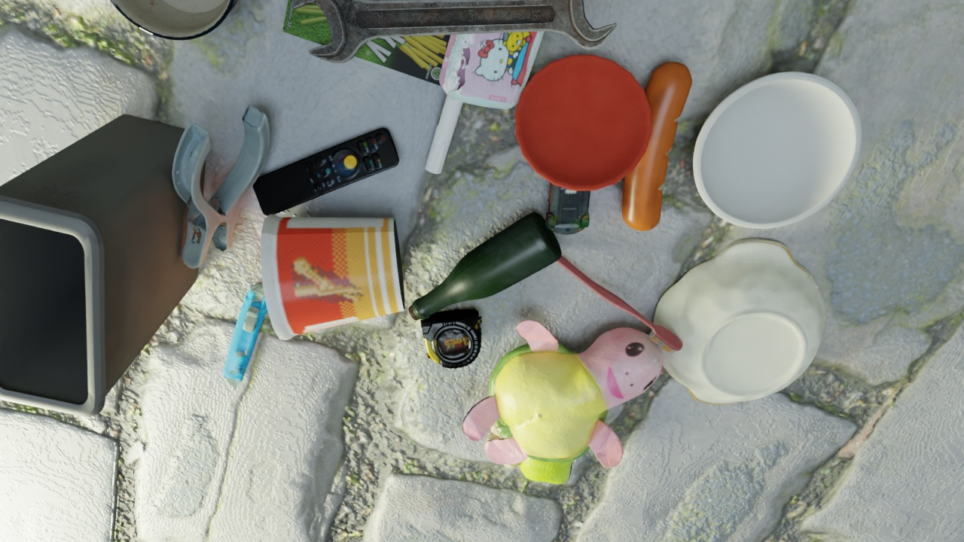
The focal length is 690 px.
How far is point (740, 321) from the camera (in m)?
0.716
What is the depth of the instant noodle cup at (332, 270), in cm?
68.9
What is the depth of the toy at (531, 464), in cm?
83.8
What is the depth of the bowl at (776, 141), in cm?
64.9
